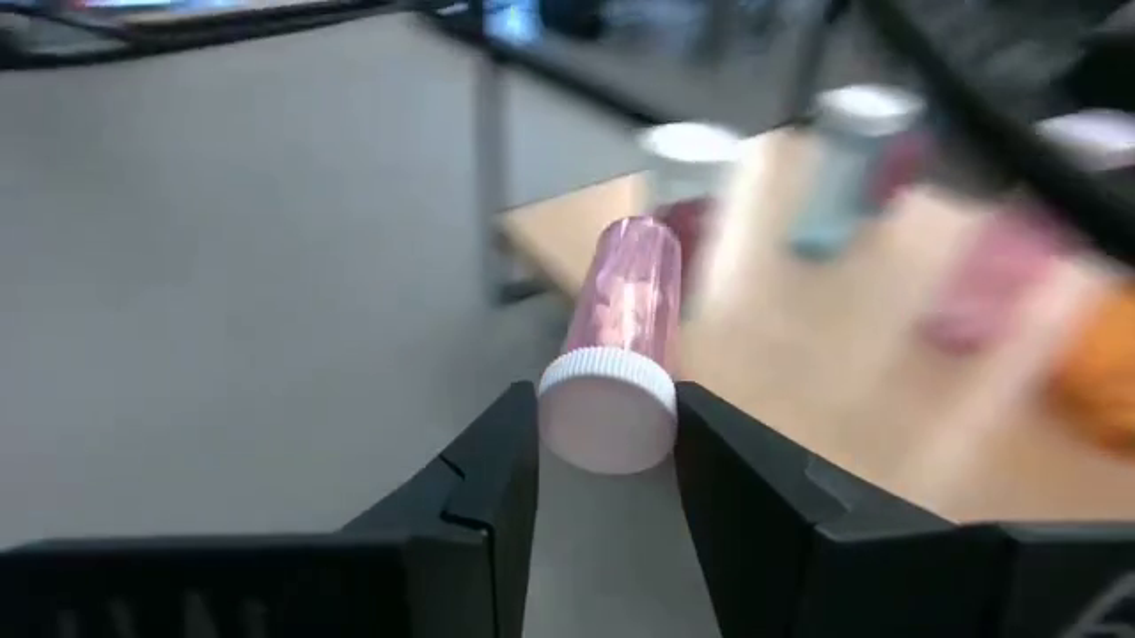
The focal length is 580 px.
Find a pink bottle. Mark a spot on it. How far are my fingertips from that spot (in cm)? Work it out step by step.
Where the fingertips would meet: pixel (623, 417), depth ≈ 10.9 cm
Pink bottle: pixel (609, 413), depth ≈ 10.6 cm
Ahead = object depth − fingertip depth = 10.6 − 10.9 = -0.3 cm
Right of the fingertips ≈ -0.3 cm
Down from the fingertips ≈ -0.1 cm
Straight-line distance = √(ahead² + right² + down²) = √((-0.3)² + (-0.3)² + (-0.1)²) = 0.4 cm
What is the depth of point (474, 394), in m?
0.24
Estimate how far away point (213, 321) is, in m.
0.26
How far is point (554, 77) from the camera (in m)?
0.50
